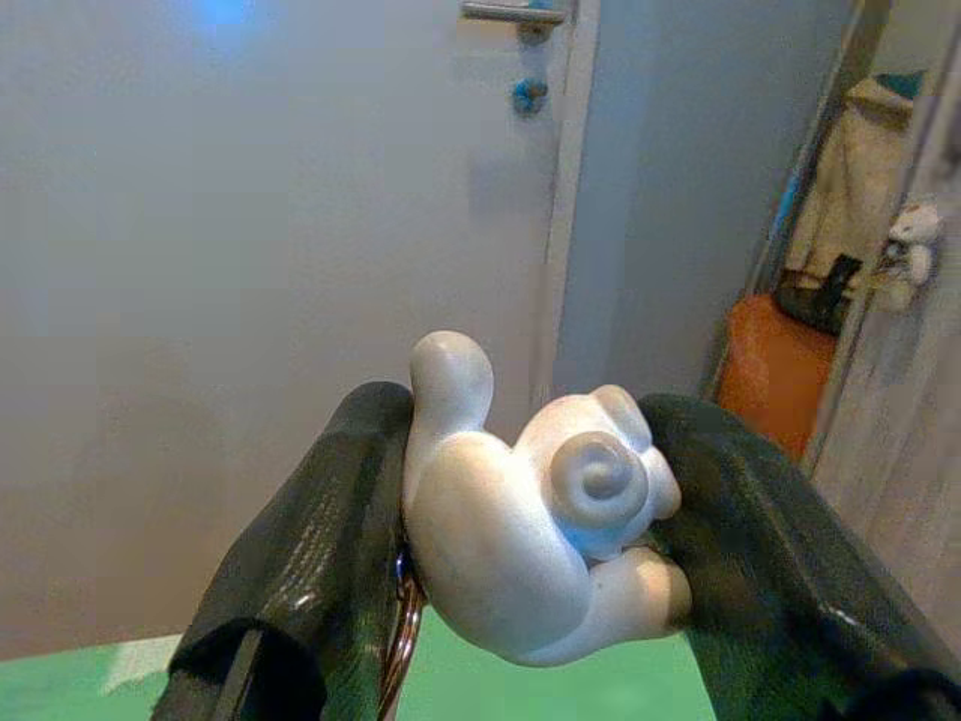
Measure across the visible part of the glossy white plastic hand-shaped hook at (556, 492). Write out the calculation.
True span ≈ 3.6 cm
Endpoints: (405, 507), (675, 482)
Apparent span = √((675 - 405)² + (507 - 482)²) = 271 px
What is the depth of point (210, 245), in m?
0.687
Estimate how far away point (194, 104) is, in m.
0.635
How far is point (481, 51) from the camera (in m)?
0.728
